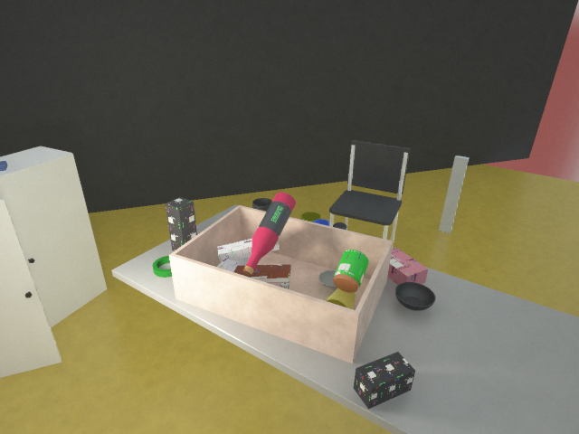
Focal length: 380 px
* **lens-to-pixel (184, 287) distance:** 1.21 metres
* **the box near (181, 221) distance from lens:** 1.42 metres
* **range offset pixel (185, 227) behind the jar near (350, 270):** 0.32 metres
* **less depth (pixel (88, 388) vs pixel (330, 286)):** Pixel (330, 286)
